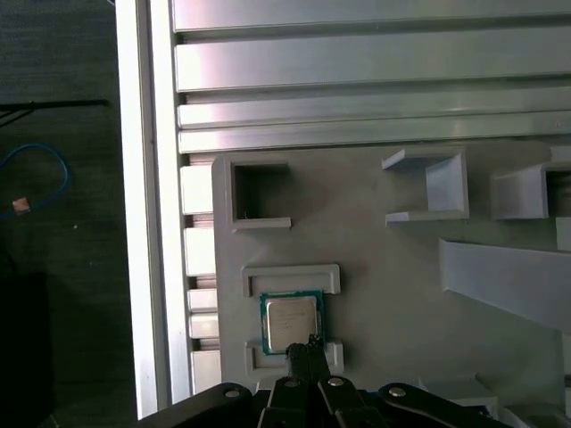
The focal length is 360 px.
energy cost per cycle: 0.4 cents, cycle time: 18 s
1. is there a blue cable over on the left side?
yes, there's a blue cable on the dark floor at the left.
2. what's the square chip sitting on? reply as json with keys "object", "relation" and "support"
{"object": "square chip", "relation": "on", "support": "gray fixture"}
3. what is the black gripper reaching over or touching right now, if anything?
the edge of the square cpu
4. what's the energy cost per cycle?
0.4 cents
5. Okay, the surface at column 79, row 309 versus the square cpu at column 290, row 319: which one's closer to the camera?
the square cpu at column 290, row 319
